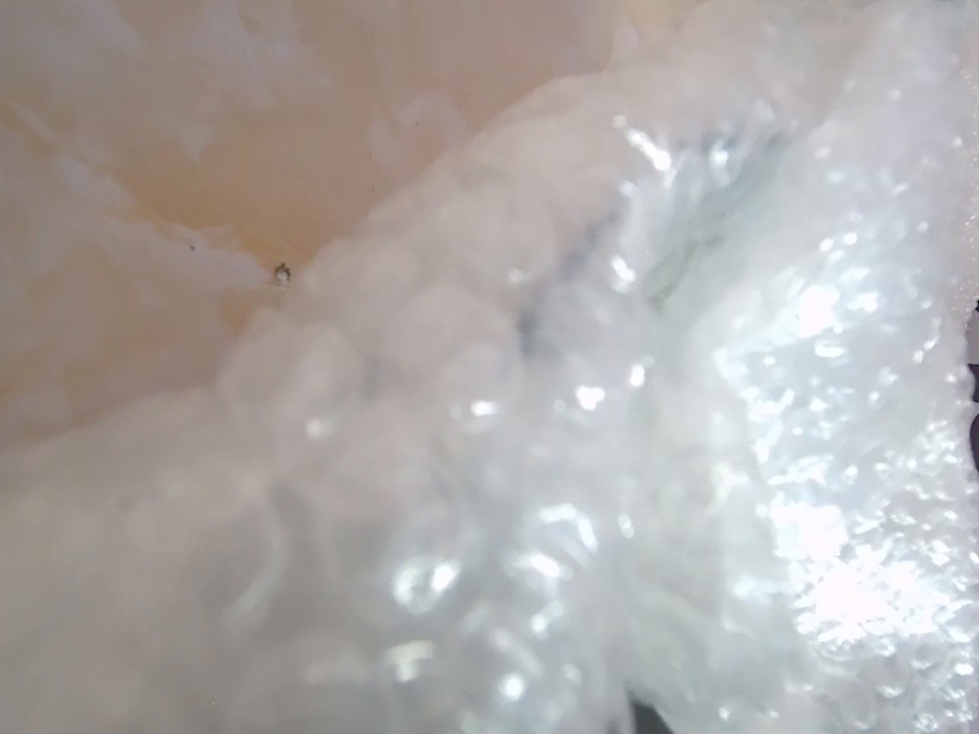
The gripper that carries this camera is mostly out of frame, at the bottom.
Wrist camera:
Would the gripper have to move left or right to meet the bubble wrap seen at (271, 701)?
left

